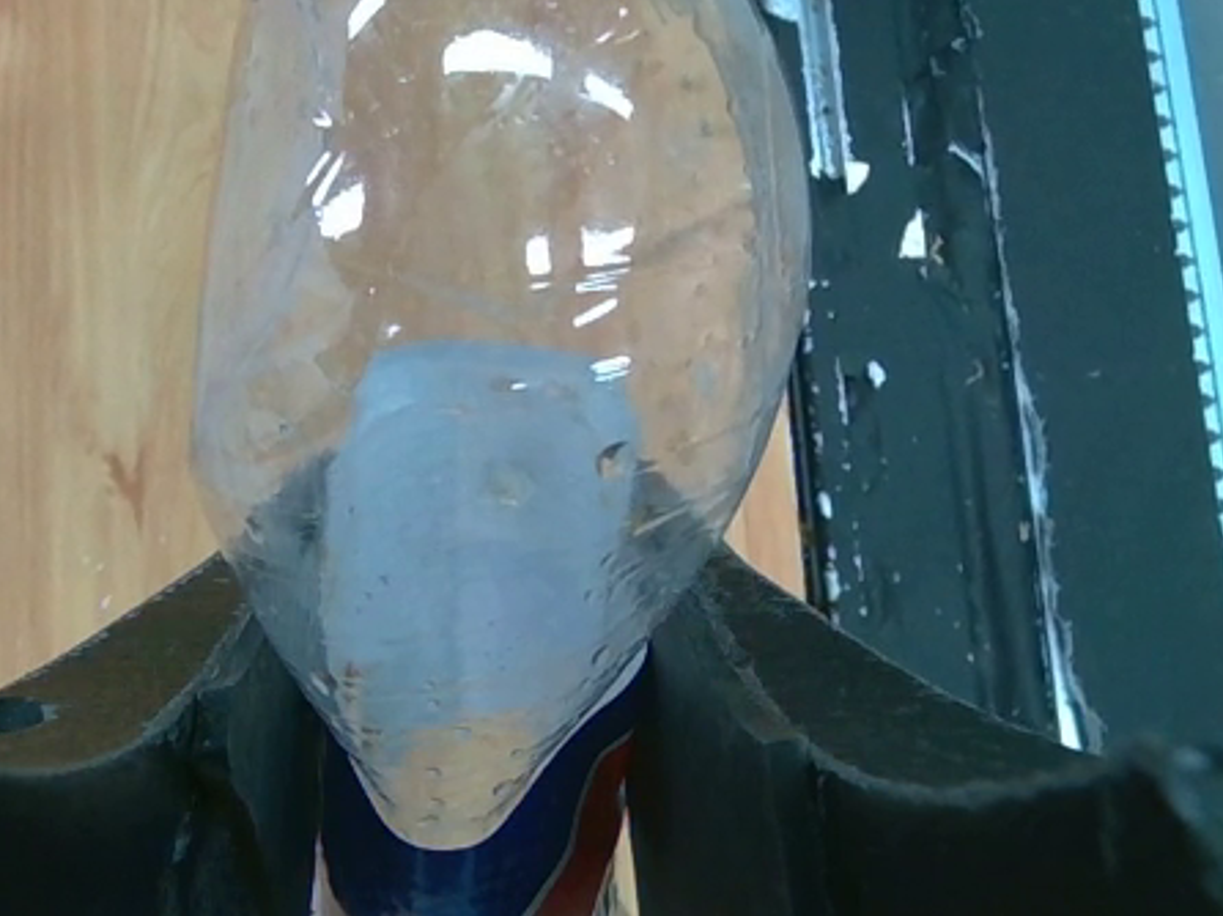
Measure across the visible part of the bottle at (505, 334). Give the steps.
Physical span ≈ 4.6 cm
Opposite edges: (204, 305), (788, 363)
Apparent span = √((788 − 204)² + (363 − 305)²) = 587 px
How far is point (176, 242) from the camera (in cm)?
37.3
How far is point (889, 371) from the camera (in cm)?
36.0
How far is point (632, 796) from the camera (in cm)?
11.4
